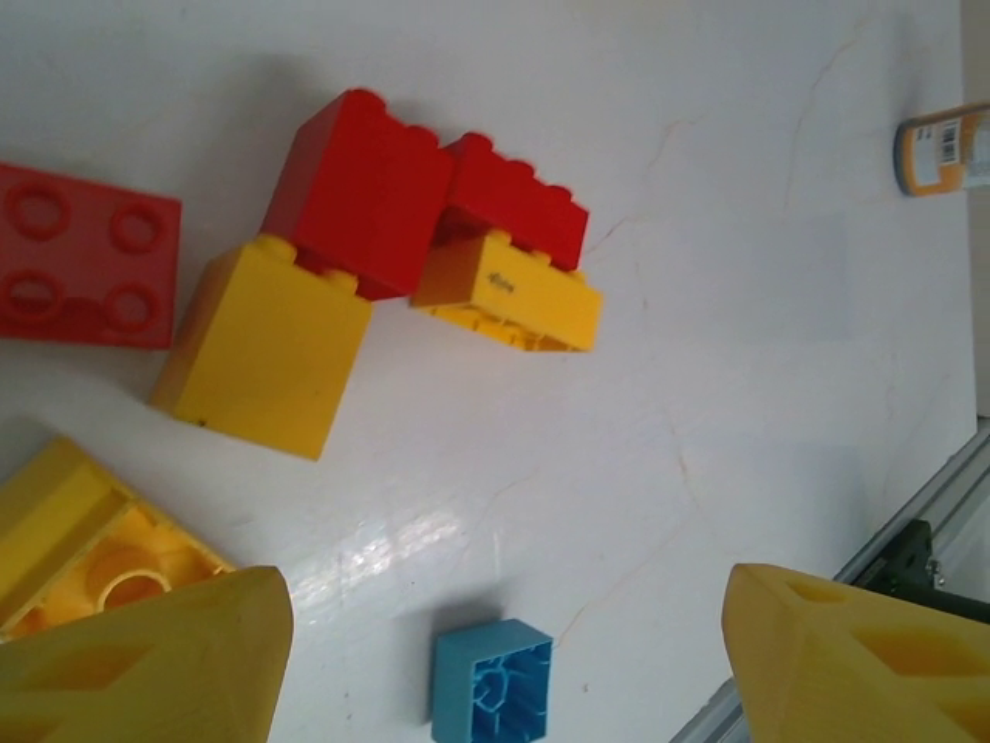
Question: For a vector drawn from the blue lego at [489, 666] to the yellow brick at [87, 548] in image coordinates, does its horizontal component point right or left?
Answer: left

Question: Starting your eye at the yellow brick at [87, 548] in the image and moving it to the blue lego at [489, 666], does your gaze move right or left?
Answer: right

Question: If a banner gradually covered the image from the top down, which of the blue lego at [489, 666] or the yellow lego at [263, 356] would be hidden first?
Answer: the yellow lego

Question: Which of the image's two halves, right or left, should you print if you want the yellow lego at [263, 356] out of the print?
Answer: right

